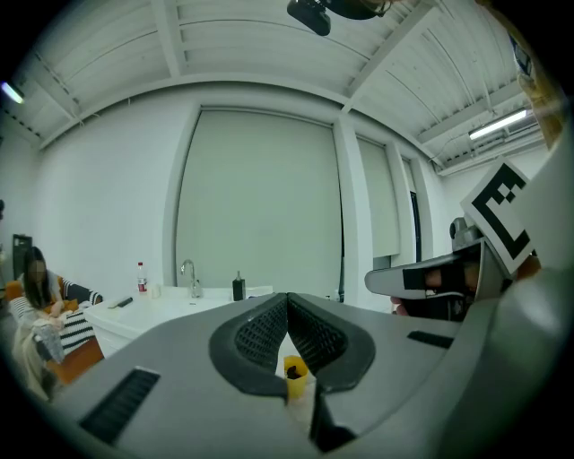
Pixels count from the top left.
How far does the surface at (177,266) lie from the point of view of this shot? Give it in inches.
Somewhere near 37.9 in.
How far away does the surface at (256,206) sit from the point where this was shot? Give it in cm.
Around 123.8 cm.
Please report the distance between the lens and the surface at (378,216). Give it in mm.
1705 mm from the camera.
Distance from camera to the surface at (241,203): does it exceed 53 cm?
yes
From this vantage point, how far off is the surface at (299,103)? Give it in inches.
I'd estimate 52.2 in.
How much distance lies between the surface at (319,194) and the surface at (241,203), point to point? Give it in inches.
~33.3 in
